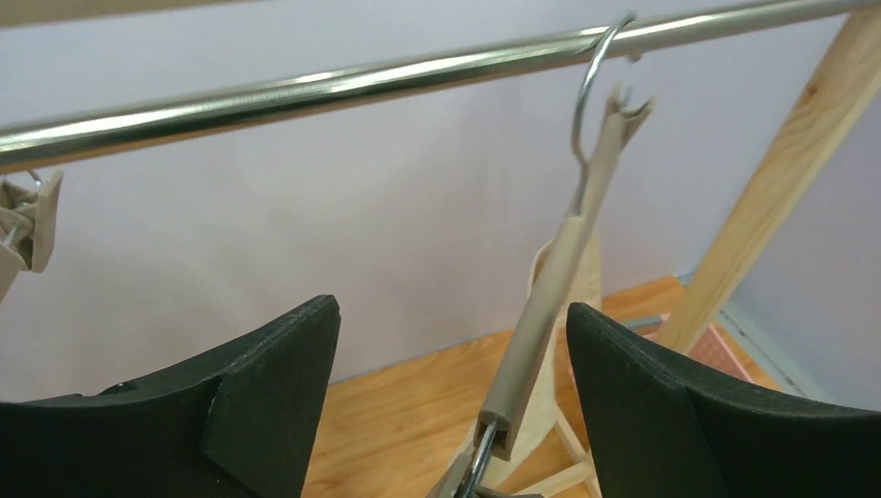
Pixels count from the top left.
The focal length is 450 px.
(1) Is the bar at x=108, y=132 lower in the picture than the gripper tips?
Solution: No.
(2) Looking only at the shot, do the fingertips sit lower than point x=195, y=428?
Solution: No.
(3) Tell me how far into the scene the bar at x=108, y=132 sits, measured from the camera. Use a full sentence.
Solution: Along the camera's viewing axis, the bar at x=108, y=132 is 0.099 metres out.
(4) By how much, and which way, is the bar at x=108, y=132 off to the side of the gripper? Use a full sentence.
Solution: The side offset from the fingertips to the bar at x=108, y=132 works out to 0.075 metres left.
